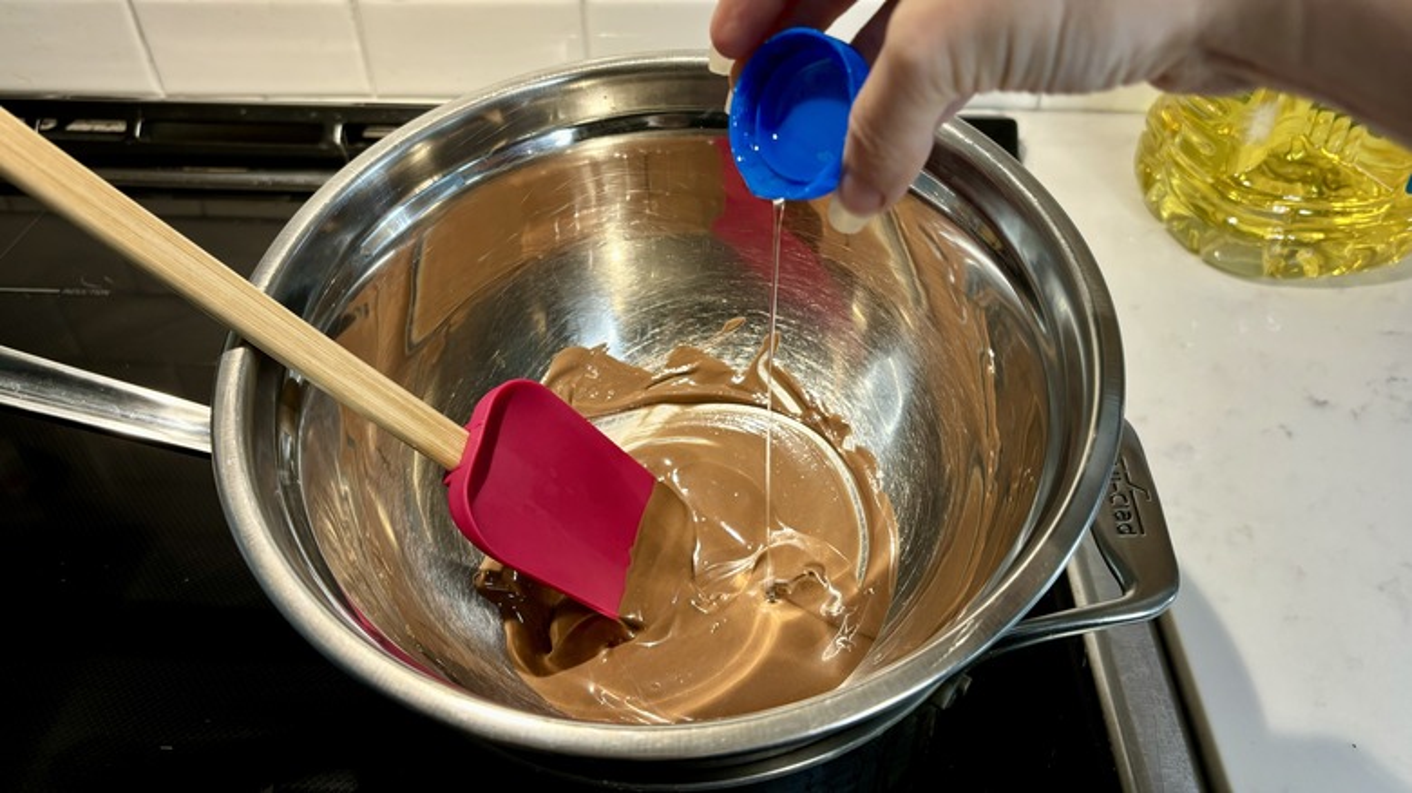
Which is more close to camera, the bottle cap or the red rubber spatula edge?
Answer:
bottle cap
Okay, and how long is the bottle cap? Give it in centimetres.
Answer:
4.4
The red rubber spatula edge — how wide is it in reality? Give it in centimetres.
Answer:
5.2
